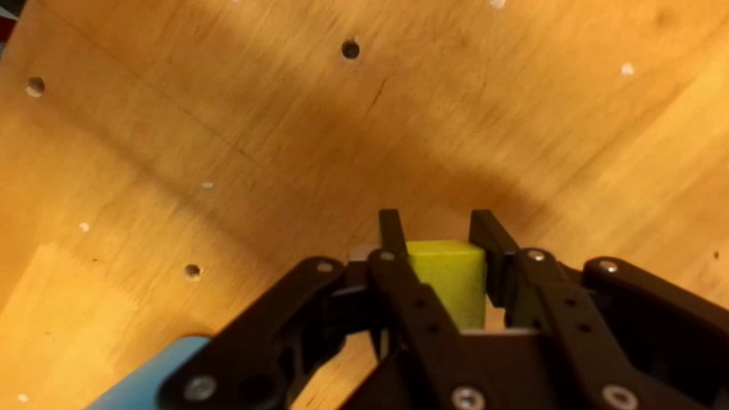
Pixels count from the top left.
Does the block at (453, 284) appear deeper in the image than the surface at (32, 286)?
no

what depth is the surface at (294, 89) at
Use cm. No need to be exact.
22 cm

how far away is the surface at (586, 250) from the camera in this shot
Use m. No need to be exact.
0.23 m

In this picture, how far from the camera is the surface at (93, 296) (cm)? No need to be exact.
25 cm

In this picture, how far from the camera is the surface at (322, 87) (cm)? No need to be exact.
22 cm

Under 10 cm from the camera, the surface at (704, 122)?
no

